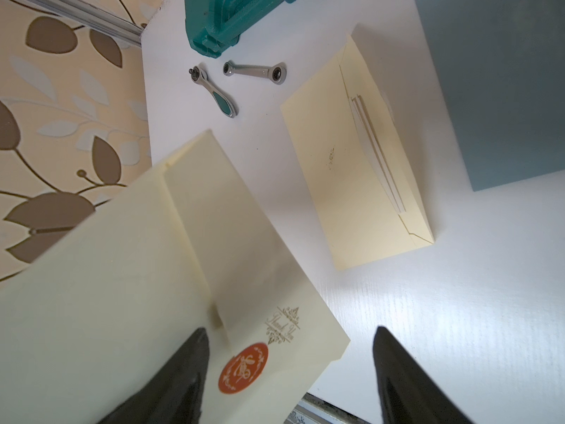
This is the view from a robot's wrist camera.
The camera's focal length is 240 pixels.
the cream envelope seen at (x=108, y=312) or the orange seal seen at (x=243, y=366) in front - The cream envelope.
